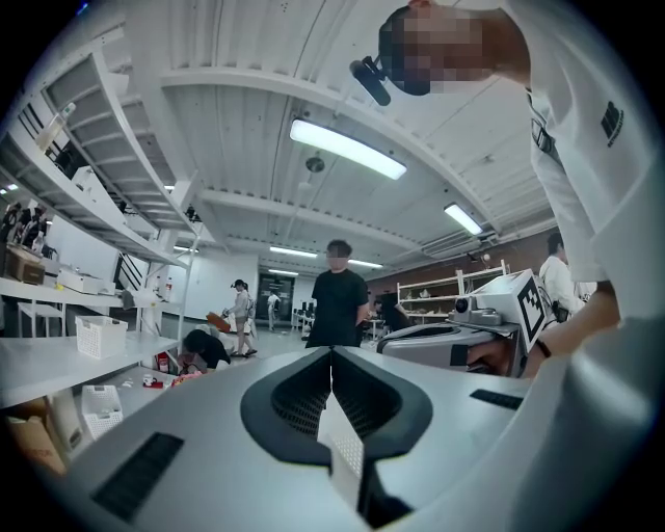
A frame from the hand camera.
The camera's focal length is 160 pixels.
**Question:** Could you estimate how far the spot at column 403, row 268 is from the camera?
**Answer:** Depth: 4.84 meters.

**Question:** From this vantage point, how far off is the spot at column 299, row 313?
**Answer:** Roughly 5.41 meters from the viewpoint.

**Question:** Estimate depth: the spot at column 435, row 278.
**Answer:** About 4.05 meters from the camera.

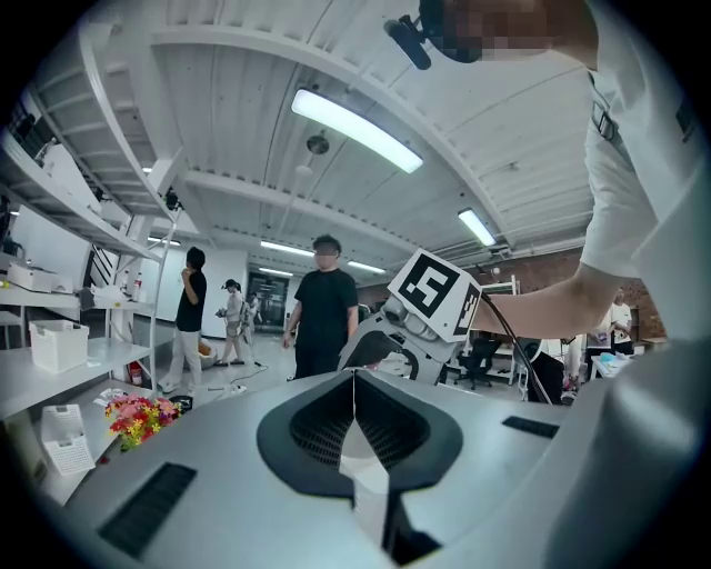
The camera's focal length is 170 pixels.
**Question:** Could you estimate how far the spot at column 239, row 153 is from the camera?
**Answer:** Depth: 1.53 meters.

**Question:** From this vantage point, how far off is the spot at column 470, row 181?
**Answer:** Roughly 1.57 meters from the viewpoint.

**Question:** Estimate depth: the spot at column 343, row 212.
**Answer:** About 2.90 meters from the camera.

